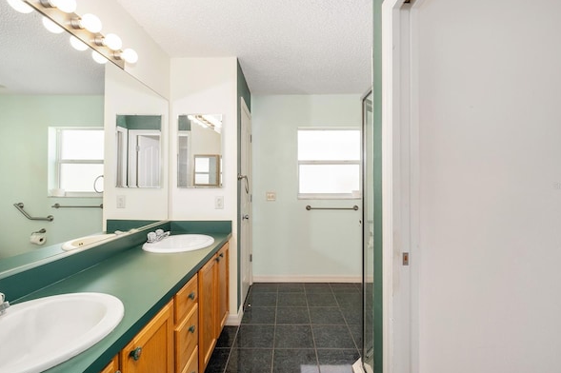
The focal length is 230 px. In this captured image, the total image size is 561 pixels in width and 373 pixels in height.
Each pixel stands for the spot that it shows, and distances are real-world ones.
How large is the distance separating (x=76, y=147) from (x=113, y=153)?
0.31 metres

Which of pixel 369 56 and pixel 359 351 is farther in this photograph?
pixel 369 56

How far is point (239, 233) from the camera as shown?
2243mm

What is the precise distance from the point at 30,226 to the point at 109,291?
425 millimetres

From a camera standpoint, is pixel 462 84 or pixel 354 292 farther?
pixel 354 292

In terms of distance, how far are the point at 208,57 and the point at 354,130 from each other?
1947mm

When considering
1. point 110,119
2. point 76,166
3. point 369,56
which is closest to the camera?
point 76,166

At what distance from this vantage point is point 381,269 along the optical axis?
1.06 m

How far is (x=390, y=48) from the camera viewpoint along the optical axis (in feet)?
3.00

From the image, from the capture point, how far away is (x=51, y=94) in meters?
1.07

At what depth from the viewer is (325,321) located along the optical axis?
86.1 inches

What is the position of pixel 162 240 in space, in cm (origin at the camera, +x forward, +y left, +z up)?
(186, 93, -42)

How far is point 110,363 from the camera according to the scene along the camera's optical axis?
701 millimetres

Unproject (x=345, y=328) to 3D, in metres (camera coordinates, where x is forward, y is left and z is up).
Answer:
(2.07, -0.57, -1.26)

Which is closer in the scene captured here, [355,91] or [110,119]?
[110,119]

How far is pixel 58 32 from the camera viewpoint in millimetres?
1140

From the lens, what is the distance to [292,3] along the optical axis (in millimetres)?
1505

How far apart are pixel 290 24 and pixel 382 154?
132cm

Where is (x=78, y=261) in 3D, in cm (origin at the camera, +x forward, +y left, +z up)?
(118, 100, -37)

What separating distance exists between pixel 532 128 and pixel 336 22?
1418mm

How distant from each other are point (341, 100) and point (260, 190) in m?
1.59

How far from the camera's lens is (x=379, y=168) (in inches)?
42.0

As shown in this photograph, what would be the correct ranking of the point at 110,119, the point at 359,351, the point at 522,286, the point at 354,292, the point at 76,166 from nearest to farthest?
the point at 522,286, the point at 76,166, the point at 110,119, the point at 359,351, the point at 354,292
